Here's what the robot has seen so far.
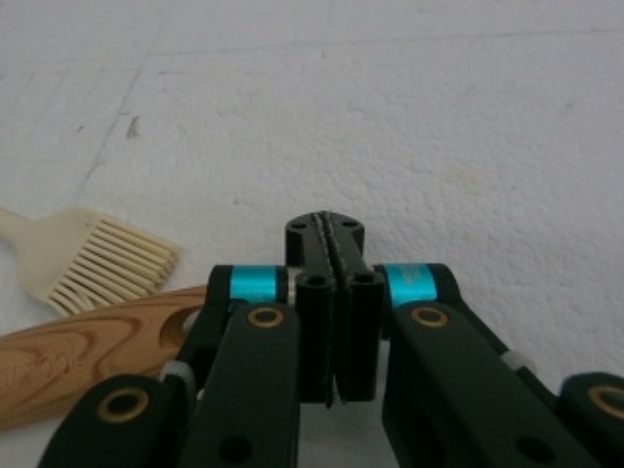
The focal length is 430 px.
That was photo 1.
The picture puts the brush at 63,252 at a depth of 0.124 metres.
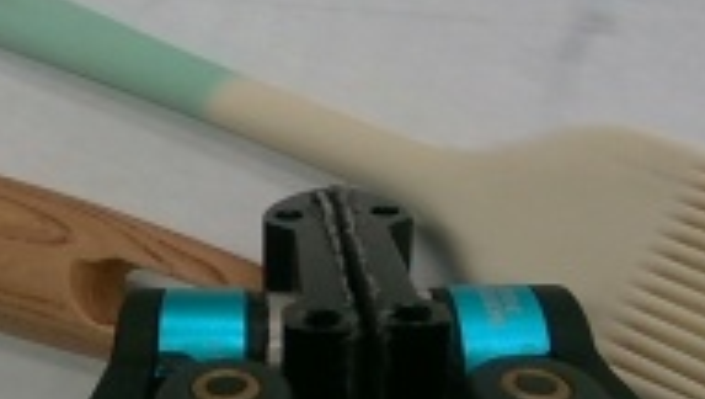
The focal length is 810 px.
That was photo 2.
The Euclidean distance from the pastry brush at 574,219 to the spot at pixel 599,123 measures 0.019 metres.
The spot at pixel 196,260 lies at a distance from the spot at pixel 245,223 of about 0.021 metres.
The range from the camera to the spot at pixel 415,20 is 0.134 metres.
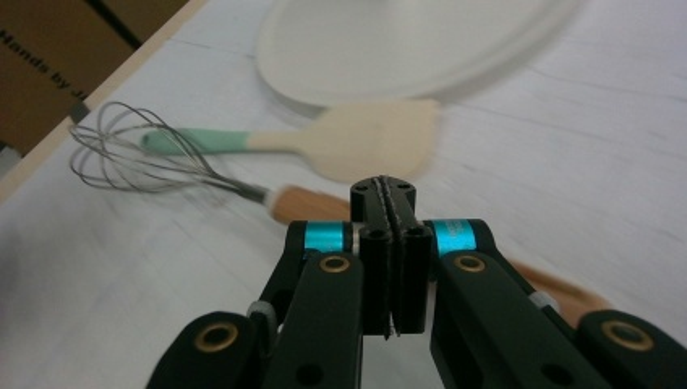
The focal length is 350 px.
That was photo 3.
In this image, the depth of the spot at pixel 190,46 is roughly 0.323 metres.
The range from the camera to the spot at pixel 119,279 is 0.193 metres.
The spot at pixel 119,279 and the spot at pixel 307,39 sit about 0.183 metres from each other.
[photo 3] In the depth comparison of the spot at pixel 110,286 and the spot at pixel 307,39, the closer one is the spot at pixel 110,286.
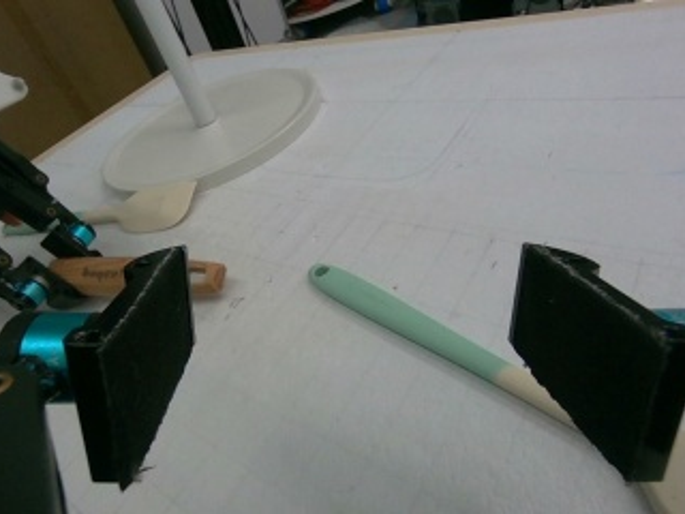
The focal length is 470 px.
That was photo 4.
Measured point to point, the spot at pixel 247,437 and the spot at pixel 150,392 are 0.113 metres apart.
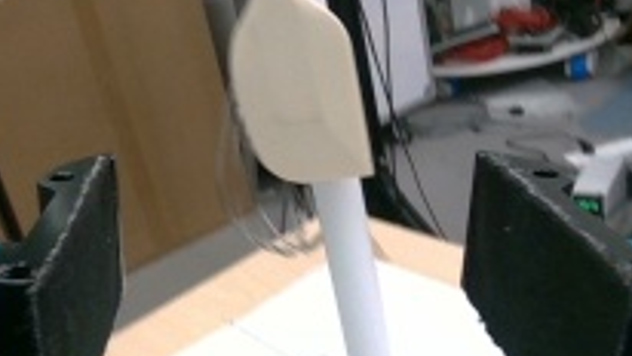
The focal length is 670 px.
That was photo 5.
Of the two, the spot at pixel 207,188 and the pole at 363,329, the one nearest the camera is the pole at 363,329.
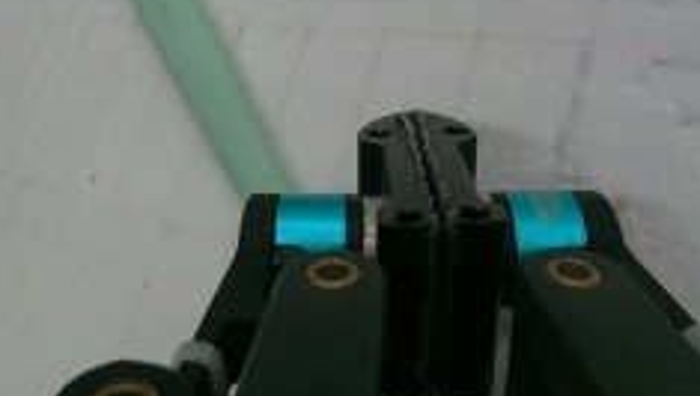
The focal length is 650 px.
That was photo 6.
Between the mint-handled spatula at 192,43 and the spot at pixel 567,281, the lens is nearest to the spot at pixel 567,281.
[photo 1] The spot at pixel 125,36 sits 0.182 metres from the camera.
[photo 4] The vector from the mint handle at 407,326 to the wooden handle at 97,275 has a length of 0.181 metres.
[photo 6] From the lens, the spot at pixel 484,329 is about 0.078 metres away.
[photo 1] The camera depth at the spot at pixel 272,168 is 0.132 metres.
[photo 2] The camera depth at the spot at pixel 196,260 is 0.102 metres.
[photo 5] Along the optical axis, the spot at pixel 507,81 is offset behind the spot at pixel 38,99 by 1.212 metres.
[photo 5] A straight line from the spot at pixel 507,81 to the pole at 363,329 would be 2.822 metres long.
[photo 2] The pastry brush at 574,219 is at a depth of 0.104 metres.
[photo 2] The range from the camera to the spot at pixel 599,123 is 0.116 metres.
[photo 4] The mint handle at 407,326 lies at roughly 0.194 metres from the camera.
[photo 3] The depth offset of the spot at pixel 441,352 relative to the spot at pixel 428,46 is -0.109 metres.
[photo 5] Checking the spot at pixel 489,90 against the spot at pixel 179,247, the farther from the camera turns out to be the spot at pixel 489,90.
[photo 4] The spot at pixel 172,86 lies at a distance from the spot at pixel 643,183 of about 0.539 metres.
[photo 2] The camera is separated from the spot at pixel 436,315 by 0.074 metres.
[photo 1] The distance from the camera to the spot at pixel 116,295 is 0.114 metres.
